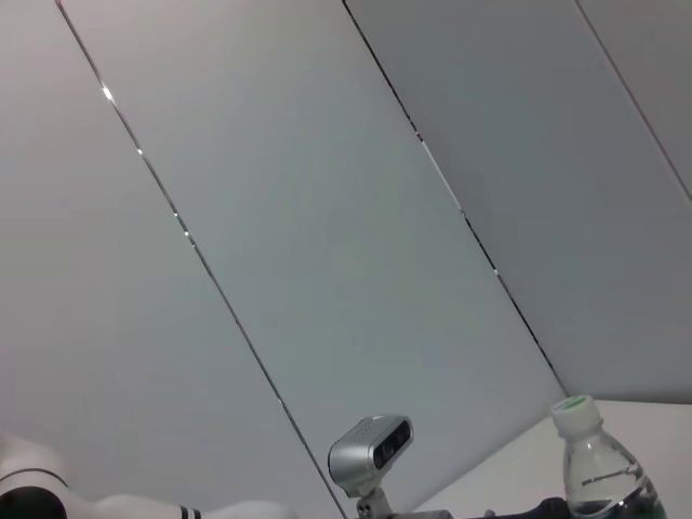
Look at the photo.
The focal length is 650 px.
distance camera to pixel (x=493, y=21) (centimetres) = 81.7
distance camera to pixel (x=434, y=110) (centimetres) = 100.0
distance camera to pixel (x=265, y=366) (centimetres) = 93.6
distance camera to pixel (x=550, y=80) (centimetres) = 78.0
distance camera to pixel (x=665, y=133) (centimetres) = 68.2
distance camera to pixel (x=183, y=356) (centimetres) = 90.9
